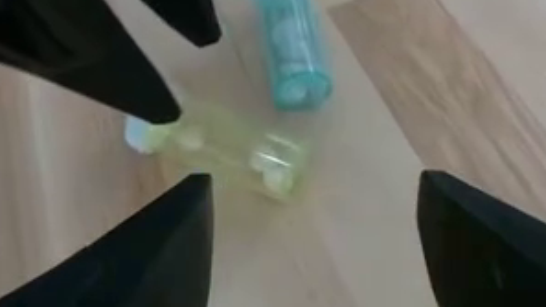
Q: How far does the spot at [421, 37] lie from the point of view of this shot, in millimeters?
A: The camera is 241 mm from the spot at [421, 37].
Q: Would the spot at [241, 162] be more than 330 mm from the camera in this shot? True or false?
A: False.
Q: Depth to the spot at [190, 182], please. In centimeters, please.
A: It's 10.2 cm away.
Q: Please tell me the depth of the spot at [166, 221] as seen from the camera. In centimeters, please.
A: I'd estimate 8.5 cm.
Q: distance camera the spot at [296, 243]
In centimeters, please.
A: It's 20.2 cm away.
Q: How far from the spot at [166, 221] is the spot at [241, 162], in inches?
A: Roughly 5.3 in.
